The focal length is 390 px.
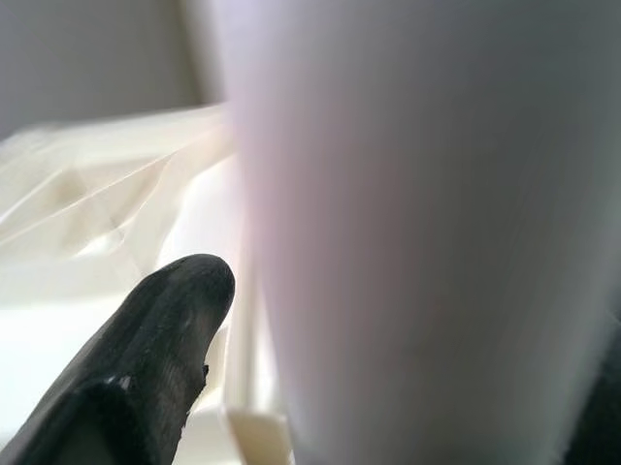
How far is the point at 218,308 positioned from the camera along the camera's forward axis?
80 millimetres

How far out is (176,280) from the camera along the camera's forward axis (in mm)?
75

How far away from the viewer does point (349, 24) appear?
61mm

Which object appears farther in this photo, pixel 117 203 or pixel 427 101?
pixel 117 203

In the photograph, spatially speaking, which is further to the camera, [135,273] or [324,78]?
[135,273]

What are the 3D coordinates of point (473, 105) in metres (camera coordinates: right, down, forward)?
(0.024, -0.019, 0.059)

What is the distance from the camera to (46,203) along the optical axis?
318mm

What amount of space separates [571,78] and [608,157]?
0.058 ft

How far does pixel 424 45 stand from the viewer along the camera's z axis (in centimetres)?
5.8

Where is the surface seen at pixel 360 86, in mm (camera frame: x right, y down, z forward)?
(8, -23, 64)

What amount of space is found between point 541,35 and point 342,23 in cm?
2.9

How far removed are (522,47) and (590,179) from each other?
0.027m

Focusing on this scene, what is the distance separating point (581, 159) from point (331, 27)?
0.047 m

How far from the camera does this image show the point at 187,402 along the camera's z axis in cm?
6.7

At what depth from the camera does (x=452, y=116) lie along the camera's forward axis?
0.060m

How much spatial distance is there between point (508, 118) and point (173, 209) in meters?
0.280

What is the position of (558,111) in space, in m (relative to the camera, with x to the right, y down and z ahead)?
(0.038, -0.018, 0.060)

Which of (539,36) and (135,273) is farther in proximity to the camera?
(135,273)

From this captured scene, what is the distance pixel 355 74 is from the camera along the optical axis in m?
0.063

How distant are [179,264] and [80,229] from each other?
24.9cm

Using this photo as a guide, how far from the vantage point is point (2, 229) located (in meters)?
0.285
